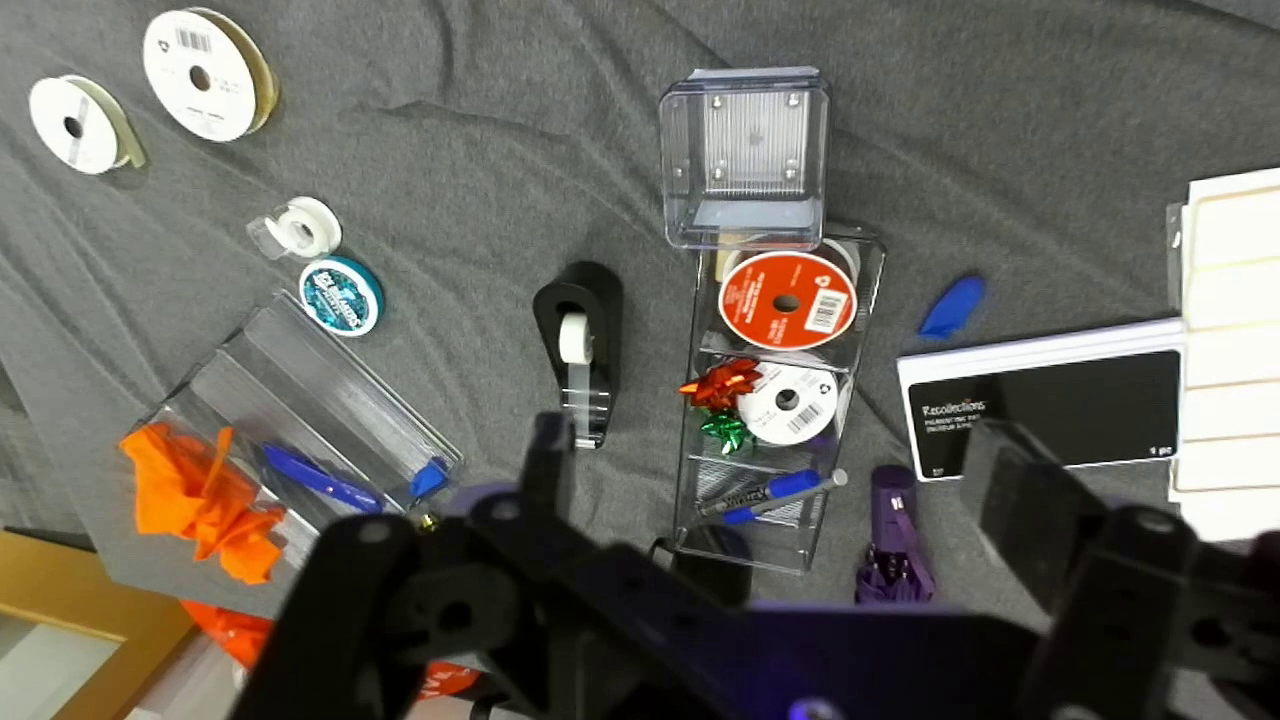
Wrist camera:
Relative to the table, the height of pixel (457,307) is 0.0 centimetres.
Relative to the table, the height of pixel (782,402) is 2.4 centimetres.
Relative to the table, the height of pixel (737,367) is 3.6 centimetres.
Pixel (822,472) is 1.9 centimetres above the table.
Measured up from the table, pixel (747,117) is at 1.7 centimetres.
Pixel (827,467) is 1.8 centimetres above the table.
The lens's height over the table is 54.0 centimetres.
